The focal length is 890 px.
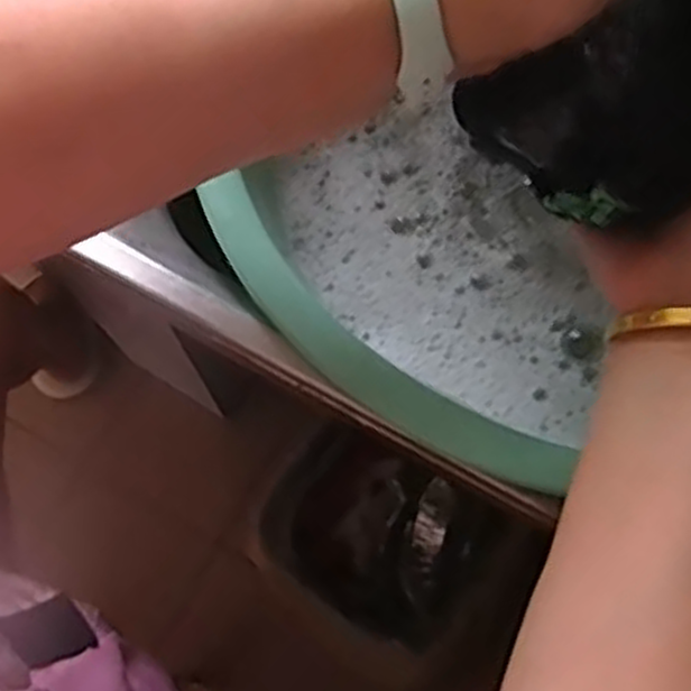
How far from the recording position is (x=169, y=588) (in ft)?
3.632

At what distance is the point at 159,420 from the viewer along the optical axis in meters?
1.179

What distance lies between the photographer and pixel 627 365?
0.330m

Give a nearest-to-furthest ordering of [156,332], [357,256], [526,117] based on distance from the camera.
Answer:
[526,117] < [357,256] < [156,332]

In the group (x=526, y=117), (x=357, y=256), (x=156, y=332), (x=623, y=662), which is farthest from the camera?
(x=156, y=332)

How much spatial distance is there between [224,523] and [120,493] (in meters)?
0.155

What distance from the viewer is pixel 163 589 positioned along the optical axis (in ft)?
3.641

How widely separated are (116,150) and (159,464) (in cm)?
92.8

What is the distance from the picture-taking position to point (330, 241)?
1.616 ft

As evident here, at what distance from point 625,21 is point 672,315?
0.342 ft

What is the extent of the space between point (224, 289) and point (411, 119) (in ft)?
0.584

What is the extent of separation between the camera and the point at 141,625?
3.604 ft

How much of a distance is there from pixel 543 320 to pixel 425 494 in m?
0.530

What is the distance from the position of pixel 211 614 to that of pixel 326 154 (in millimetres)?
747

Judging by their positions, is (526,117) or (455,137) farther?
(455,137)

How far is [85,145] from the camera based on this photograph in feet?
0.894

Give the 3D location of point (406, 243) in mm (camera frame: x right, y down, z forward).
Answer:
(34, -57, 495)

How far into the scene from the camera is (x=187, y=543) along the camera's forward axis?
1.120 meters

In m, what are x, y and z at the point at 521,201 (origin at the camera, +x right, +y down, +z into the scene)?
(0.102, -0.084, 0.516)

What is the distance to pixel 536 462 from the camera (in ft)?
1.206

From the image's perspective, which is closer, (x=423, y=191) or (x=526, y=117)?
(x=526, y=117)

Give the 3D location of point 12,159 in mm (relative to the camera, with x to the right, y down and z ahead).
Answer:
(-101, -56, 264)

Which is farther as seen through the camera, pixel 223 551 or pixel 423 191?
pixel 223 551
